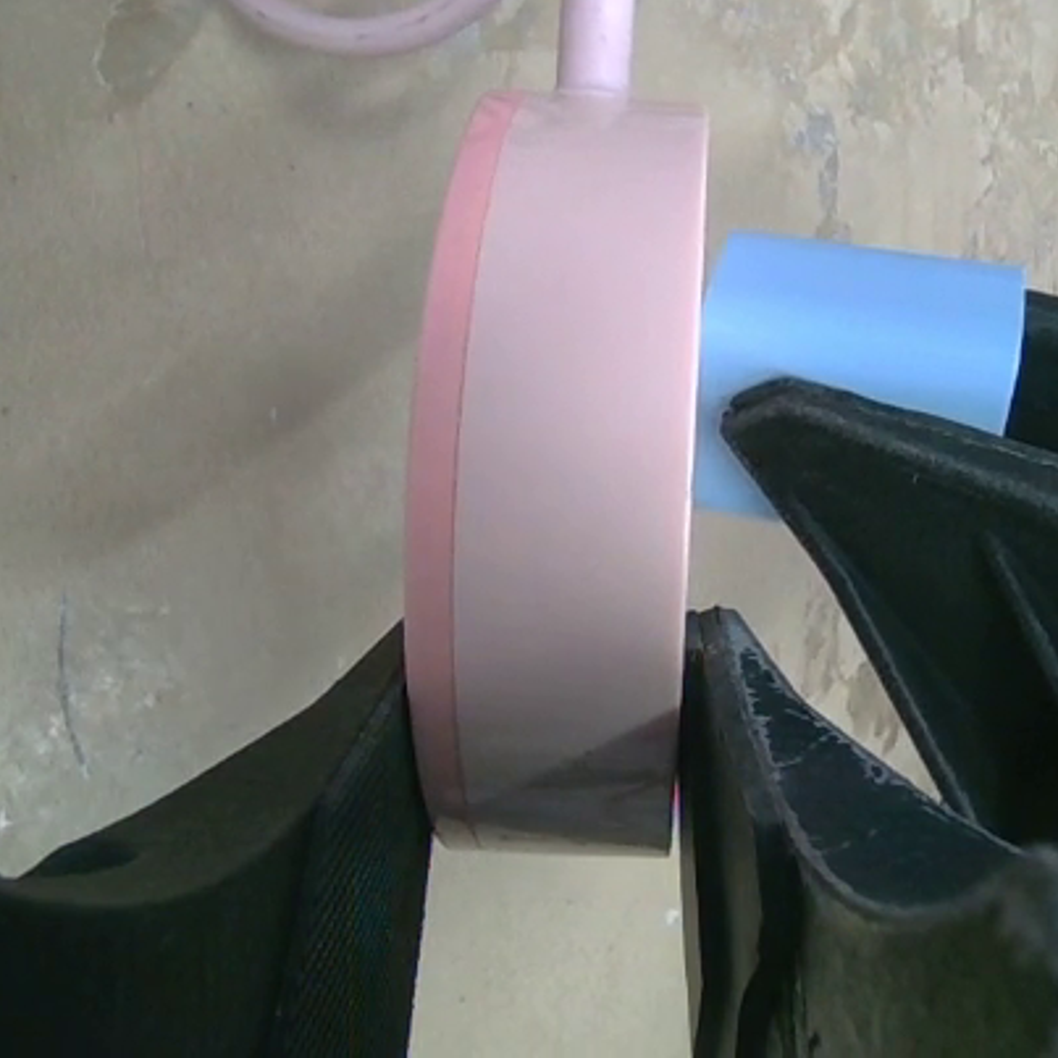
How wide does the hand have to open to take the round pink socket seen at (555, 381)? 27 millimetres.
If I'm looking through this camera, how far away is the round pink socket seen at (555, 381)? 109 millimetres.
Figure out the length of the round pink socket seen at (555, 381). 84 millimetres.
